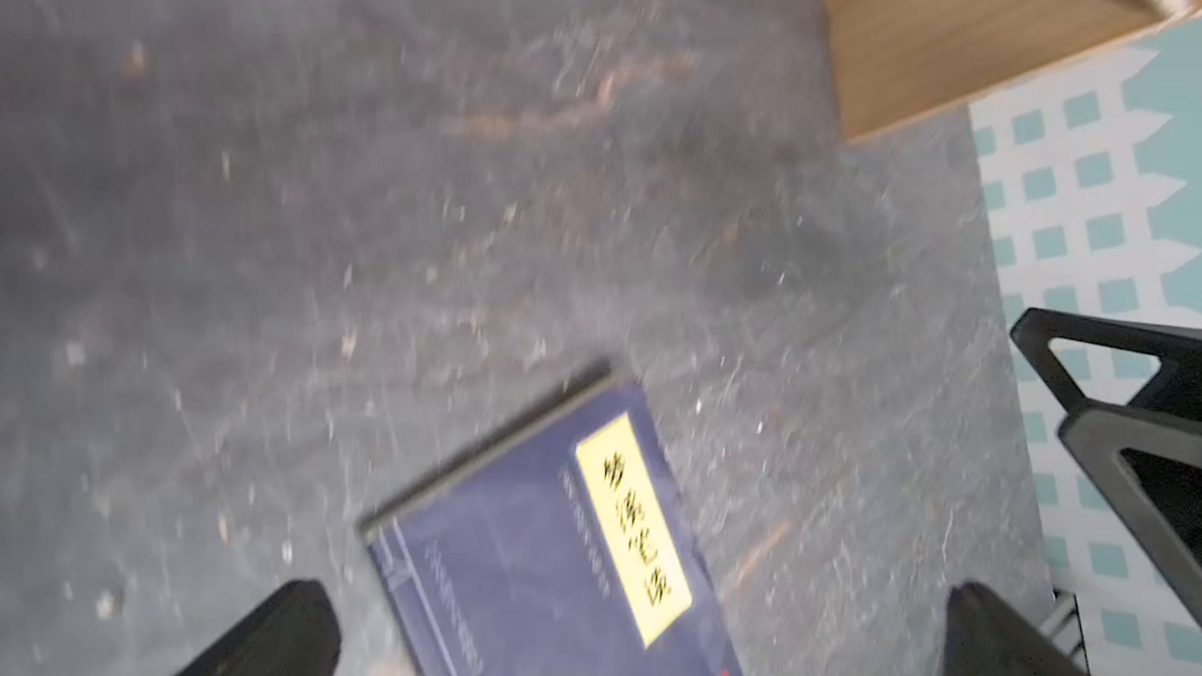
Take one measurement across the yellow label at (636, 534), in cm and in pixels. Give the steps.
True span: about 9.2 cm
Edge pixels: (600, 430), (668, 625)
Apparent span = sqrt((668 - 600)^2 + (625 - 430)^2) = 207 px
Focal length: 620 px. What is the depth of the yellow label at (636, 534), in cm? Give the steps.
Depth = focal length * true span / apparent span = 620 * 9.2 / 207 = 27.6 cm
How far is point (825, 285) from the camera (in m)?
0.443
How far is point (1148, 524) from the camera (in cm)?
19.7
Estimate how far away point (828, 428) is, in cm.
41.8
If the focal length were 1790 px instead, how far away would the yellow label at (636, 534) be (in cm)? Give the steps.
Depth = focal length * true span / apparent span = 1790 * 9.2 / 207 = 79.6 cm
